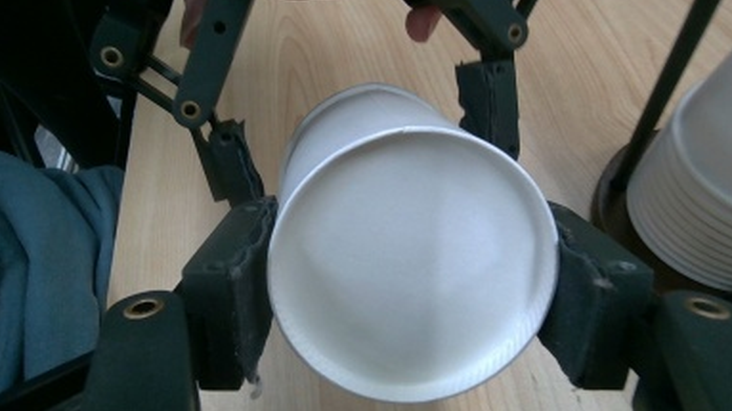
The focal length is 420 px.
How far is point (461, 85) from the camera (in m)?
0.149
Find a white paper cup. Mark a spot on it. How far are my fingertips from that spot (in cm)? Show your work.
Where the fingertips would meet: pixel (395, 228), depth ≈ 11.2 cm
White paper cup: pixel (411, 259), depth ≈ 7.9 cm
Forward = object depth - fingertip depth = 7.9 - 11.2 = -3.3 cm
Right of the fingertips ≈ 0.1 cm
Down from the fingertips ≈ 0.4 cm
Distance = √(forward² + right² + down²) = √((-3.3)² + 0.1² + 0.4²) = 3.3 cm
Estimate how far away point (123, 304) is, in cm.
6.7
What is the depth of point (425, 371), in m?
0.083
